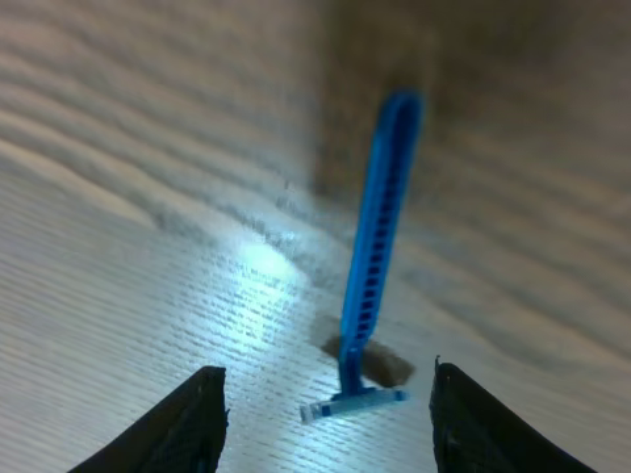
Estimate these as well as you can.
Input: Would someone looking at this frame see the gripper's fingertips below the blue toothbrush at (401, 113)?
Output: Yes.
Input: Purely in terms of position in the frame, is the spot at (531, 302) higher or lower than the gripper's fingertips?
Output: Higher.
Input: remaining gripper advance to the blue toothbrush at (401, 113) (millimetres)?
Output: 62 mm.
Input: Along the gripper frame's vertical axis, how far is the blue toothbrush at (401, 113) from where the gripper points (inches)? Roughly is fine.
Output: 2 in up.
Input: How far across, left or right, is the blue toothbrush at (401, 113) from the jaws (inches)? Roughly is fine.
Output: 1 in to the right.
